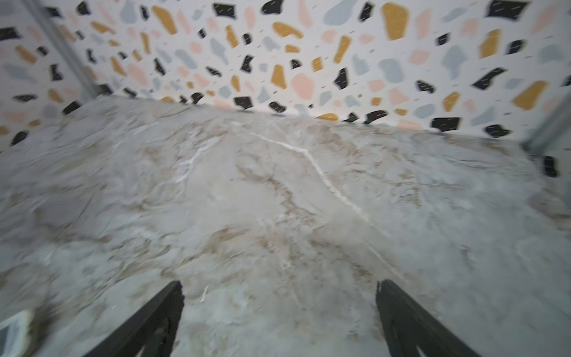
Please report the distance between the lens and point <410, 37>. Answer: 0.376 m
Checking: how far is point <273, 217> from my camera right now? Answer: 0.319 m
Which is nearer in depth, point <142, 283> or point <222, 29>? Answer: point <142, 283>
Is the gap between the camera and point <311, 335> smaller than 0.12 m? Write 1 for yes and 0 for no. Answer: 0
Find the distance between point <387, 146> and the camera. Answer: 0.418 m
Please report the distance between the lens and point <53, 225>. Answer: 0.329 m
